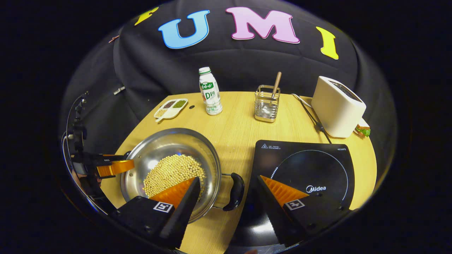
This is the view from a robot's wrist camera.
### Find which of the white bottle and the black induction cooktop lies farther from the camera.
a) the black induction cooktop b) the white bottle
b

### The pot and the wooden utensil: which one is nearer to the camera?
a) the pot b) the wooden utensil
a

### What's the grasp width for the white bottle?
a) 4.3 centimetres b) 2.9 centimetres c) 6.2 centimetres
c

### Any idea how far the wooden utensil @ (277, 84) is from the black induction cooktop @ (307, 169)?
a) 15.9 centimetres b) 68.2 centimetres c) 32.9 centimetres d) 7.7 centimetres
c

